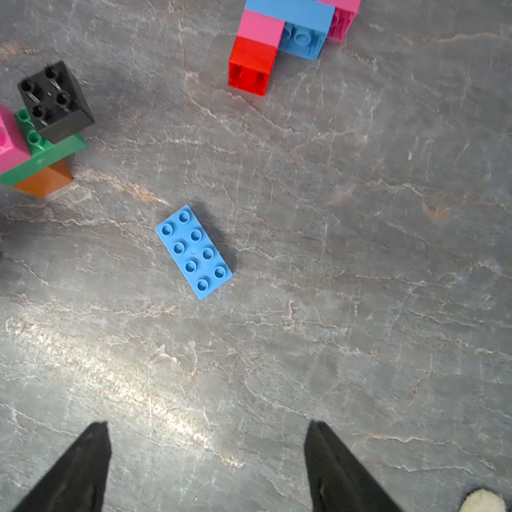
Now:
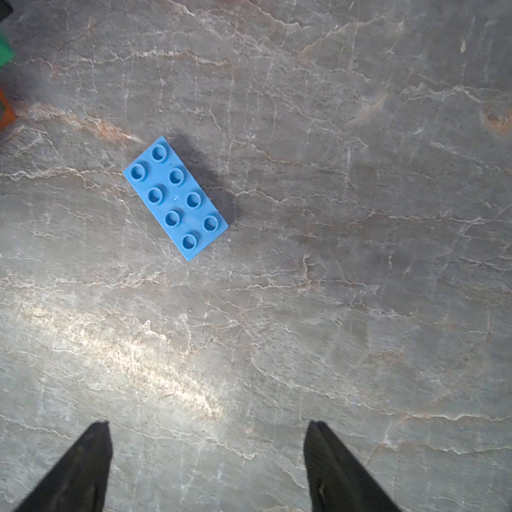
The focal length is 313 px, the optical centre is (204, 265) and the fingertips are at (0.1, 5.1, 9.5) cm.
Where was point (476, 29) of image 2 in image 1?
[419, 145]
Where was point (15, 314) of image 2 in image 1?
[54, 333]
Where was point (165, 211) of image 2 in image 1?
[186, 260]
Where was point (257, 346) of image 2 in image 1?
[250, 371]
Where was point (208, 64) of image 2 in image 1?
[224, 152]
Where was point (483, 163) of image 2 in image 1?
[425, 240]
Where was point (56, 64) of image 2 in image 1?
[108, 142]
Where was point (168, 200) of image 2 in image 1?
[188, 252]
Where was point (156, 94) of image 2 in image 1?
[183, 170]
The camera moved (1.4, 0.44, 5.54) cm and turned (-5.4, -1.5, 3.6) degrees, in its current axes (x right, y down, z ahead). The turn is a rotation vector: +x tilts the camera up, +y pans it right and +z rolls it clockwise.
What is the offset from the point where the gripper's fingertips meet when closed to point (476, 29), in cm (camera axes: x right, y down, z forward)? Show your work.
Match in image 1: (419, 145)
Lens distortion: small
Without the rotation = (419, 145) rotated by (5.4, 1.5, -3.6) degrees = (432, 92)
Parallax in y = 92 - 29 = 63 px
Pixels from centre = 92 - 265 = -173 px
Depth = (focal length * move down - pixels from centre * move ahead) / parallax = (313 * 0.44 - (-173) * 5.54) / 63 = (137.72 - (-958.42)) / 63 = 1096.14 / 63 = 17.4 cm
Right of the camera ≈ 15.2 cm
Down from the camera ≈ -12.2 cm
Offset = (right, down, depth) - fingertips = (15.2, -12.2, 17.4) - (0.1, 5.1, 9.5) = (15.1, -17.3, 7.9) cm
Between the fingers? no
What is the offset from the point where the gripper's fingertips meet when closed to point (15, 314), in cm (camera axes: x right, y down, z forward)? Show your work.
Match in image 1: (54, 333)
Lens distortion: small
Without the rotation = (54, 333) rotated by (5.4, 1.5, -3.6) degrees = (70, 311)
Parallax in x = 70 - 15 = 55 px
Pixels from centre = 70 - 204 = -134 px
Depth = (focal length * move right - pixels from centre * move ahead) / parallax = (313 * 1.4 - (-134) * 5.54) / 55 = (438.2 - (-742.36)) / 55 = 1180.56 / 55 = 21.5 cm
Right of the camera ≈ -13.1 cm
Down from the camera ≈ 3.2 cm
Offset = (right, down, depth) - fingertips = (-13.1, 3.2, 21.5) - (0.1, 5.1, 9.5) = (-13.2, -1.9, 12.0) cm
Between the fingers? no
